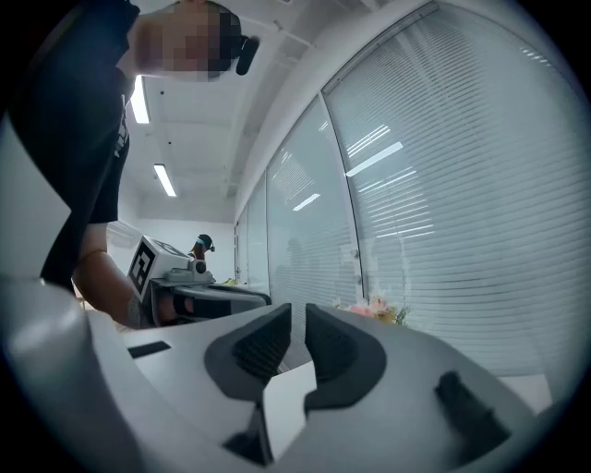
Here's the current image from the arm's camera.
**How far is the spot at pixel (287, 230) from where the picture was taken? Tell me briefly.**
From the viewpoint of this photo, the spot at pixel (287, 230) is 1162 millimeters away.

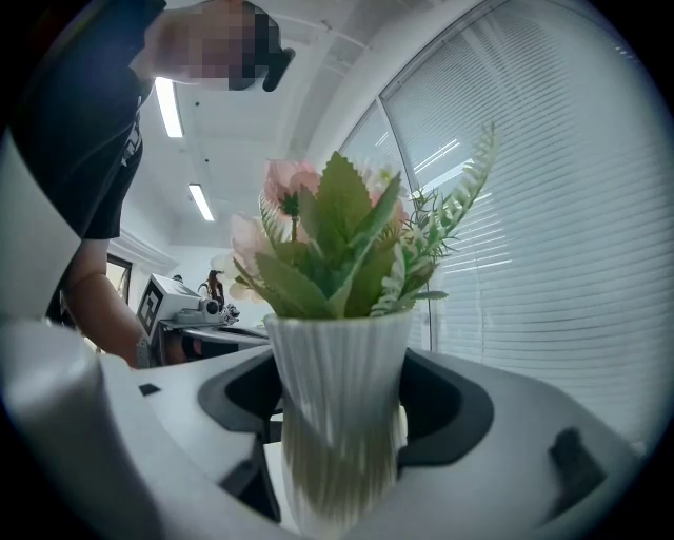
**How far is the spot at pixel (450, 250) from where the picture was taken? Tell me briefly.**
From the viewpoint of this photo, the spot at pixel (450, 250) is 445 millimeters away.

